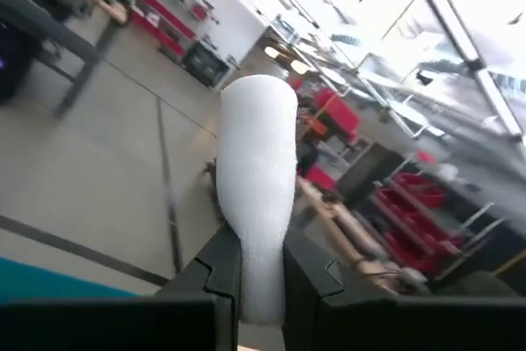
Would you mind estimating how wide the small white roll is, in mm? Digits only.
23
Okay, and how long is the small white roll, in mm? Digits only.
75
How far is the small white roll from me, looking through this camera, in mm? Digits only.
95
